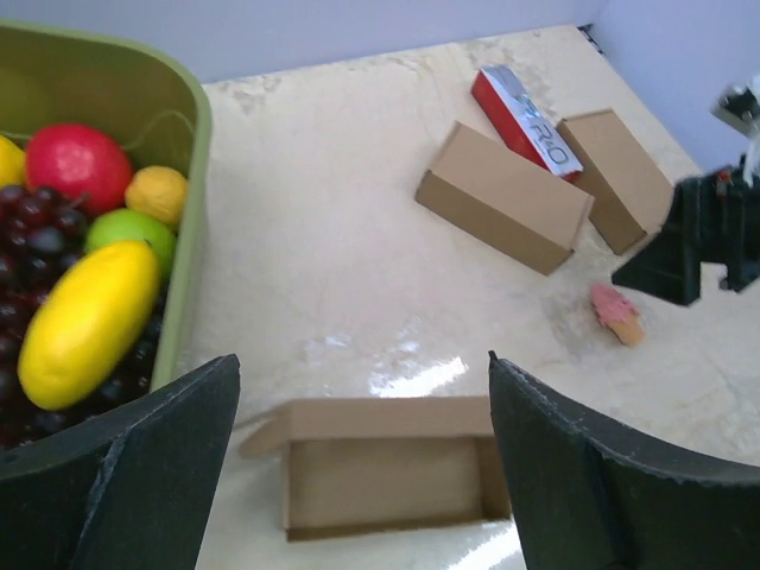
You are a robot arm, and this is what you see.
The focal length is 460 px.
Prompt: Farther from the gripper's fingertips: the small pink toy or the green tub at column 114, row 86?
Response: the small pink toy

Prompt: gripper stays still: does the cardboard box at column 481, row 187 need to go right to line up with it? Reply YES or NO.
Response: NO

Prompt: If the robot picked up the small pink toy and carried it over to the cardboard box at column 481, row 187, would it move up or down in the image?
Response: up

